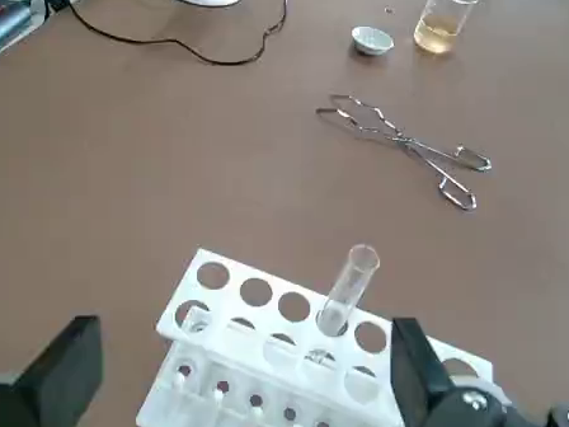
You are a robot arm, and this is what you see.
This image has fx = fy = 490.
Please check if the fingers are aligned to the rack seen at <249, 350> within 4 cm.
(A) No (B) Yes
(A)
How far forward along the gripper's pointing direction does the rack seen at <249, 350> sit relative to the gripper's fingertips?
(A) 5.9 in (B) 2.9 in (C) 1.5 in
(A)
